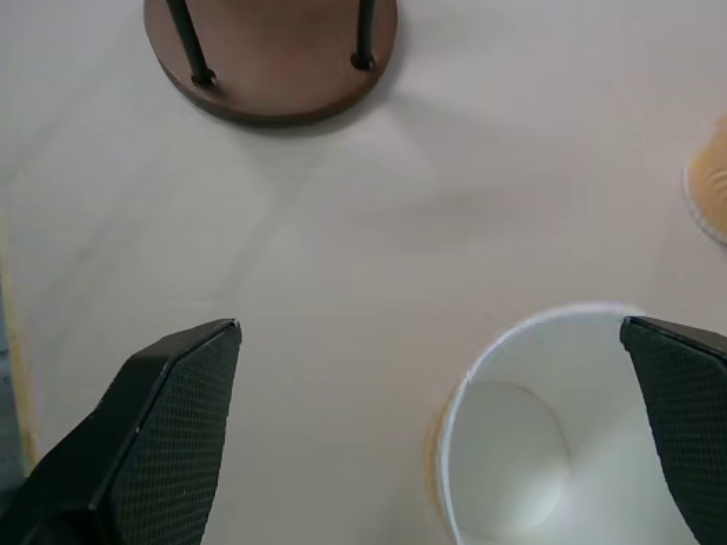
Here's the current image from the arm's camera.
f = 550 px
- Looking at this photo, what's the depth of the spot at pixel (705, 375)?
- 7.7 cm.
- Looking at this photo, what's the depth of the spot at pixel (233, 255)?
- 20.9 cm.
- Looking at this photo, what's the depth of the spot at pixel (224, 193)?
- 21.6 cm.
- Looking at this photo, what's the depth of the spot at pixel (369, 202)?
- 22.1 cm.
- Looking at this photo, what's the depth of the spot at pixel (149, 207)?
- 21.1 cm.
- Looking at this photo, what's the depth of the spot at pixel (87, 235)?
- 20.7 cm.
